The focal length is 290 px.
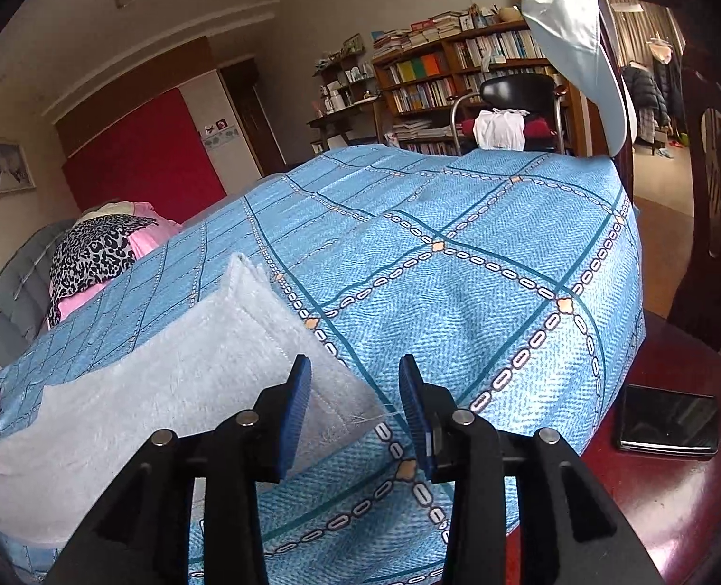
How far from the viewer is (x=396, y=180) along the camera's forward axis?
46.3 centimetres

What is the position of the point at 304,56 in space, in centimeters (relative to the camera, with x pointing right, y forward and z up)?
(-72.3, 288.0, 313.1)

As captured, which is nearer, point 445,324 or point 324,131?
point 445,324

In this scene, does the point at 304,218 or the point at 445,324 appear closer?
the point at 445,324

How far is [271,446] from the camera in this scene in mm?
70

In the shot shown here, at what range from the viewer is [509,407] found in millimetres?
125

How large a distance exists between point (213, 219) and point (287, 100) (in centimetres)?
425.4

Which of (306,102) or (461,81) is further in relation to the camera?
(306,102)

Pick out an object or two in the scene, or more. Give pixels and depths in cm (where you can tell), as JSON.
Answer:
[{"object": "bedspread", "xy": [474, 245], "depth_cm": 22.8}, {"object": "pants", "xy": [166, 383], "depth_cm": 20.0}, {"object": "chair", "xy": [522, 98], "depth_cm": 103.5}, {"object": "dark phone", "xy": [669, 425]}]

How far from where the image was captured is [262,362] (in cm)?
16.8

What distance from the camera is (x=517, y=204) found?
0.239 meters

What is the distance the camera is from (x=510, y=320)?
6.33 inches

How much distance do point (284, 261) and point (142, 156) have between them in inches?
145.81

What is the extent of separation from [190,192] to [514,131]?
346.7 centimetres

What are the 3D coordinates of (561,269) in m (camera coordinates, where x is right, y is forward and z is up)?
(0.139, 0.167, 0.016)

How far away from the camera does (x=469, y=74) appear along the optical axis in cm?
152.1

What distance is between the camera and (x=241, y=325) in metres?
0.196

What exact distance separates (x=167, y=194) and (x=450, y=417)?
3857mm
